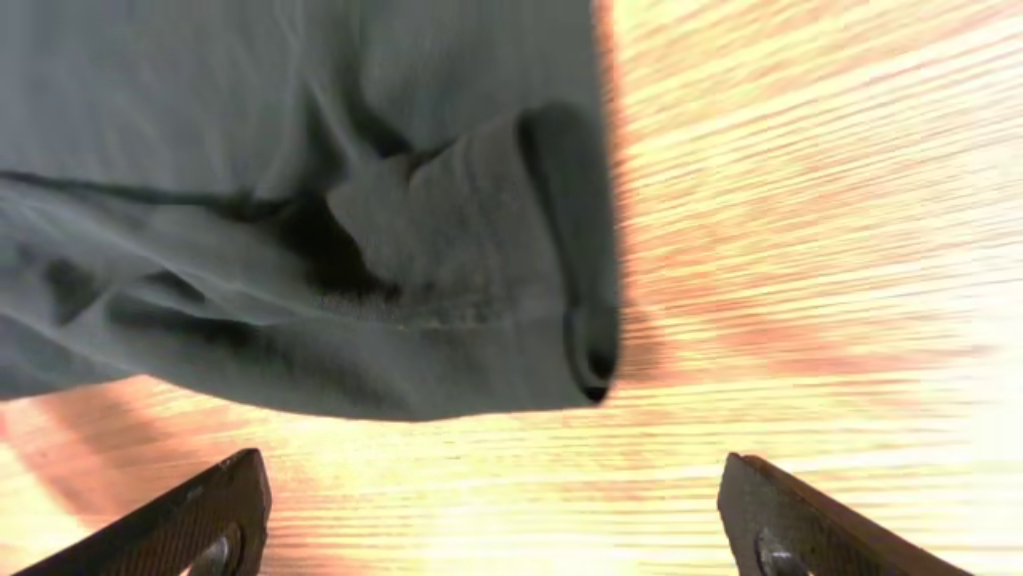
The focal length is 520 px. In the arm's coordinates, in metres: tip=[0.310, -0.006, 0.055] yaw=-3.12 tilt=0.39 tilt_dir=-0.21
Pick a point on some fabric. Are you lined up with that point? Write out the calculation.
Fabric: at (307, 226)
Spot straight below the gripper: (590, 337)
Gap right in the image ≈ -0.102 m
Gap up in the image ≈ 0.023 m
Image right, in the arm's axes = (cos(yaw), sin(yaw)) = (cos(-3.12), sin(-3.12)) = (-1.000, -0.022)
Image up, in the arm's axes = (-sin(yaw), cos(yaw)) = (0.022, -1.000)
Move = gap right × image right + gap up × image up = -0.102 × (-1.000, -0.022) + 0.023 × (0.022, -1.000) = (0.103, -0.021) m
Goal = tip + move = (0.310, -0.006) + (0.103, -0.021) = (0.413, -0.027) m
Length of the move = √(0.103² + (-0.021)²) = 0.105 m
Lined up (within 0.02 m)? 0.105 ≥ 0.02, so no
